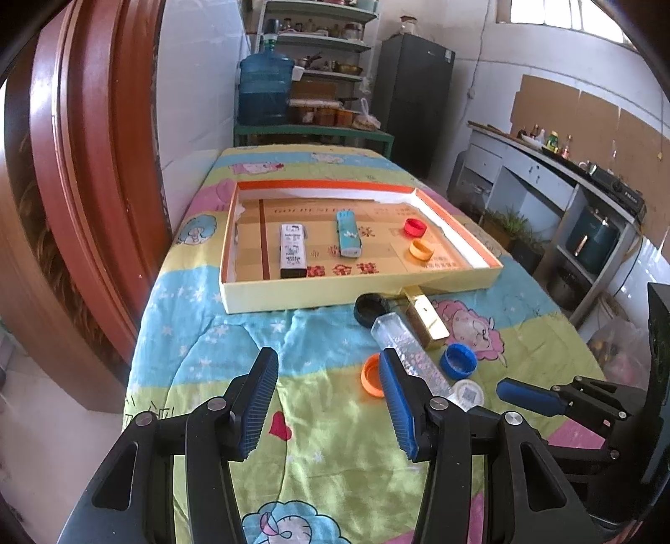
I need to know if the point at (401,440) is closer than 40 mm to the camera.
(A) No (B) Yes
(A) No
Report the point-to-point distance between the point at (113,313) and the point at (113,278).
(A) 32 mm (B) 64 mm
(B) 64 mm
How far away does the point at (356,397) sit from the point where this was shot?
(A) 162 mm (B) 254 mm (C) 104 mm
(A) 162 mm
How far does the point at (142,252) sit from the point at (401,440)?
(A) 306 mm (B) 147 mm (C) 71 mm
(A) 306 mm
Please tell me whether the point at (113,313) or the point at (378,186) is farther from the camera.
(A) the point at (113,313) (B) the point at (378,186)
(B) the point at (378,186)
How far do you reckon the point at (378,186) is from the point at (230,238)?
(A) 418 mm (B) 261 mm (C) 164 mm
(B) 261 mm
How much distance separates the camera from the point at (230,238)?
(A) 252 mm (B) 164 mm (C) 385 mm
(A) 252 mm
